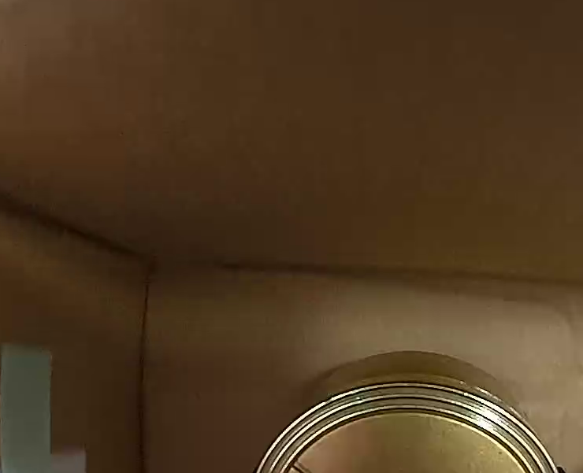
**What distance is there between the spot at pixel column 153, row 293 and the spot at pixel column 482, row 290? I need it in inches. Roughly is fine. Tell me briefly.**
It's about 4 inches.

**What's the depth to the spot at pixel column 451, row 430? I need it in inches. Roughly is fine. Tell me briefly.**
Looks like 3 inches.

**What's the camera depth reading for the spot at pixel column 221, row 16? I need it in inches. Roughly is fine. Tell me briefly.**
2 inches.

**Give me the range from the camera to the spot at pixel column 383, row 280. I need it in inches. Roughly is fine. Tell me briefly.**
I'd say 5 inches.

**depth of the spot at pixel column 113, row 357
I need it in inches. Roughly is fine. Tell me briefly.**
Roughly 5 inches from the viewpoint.

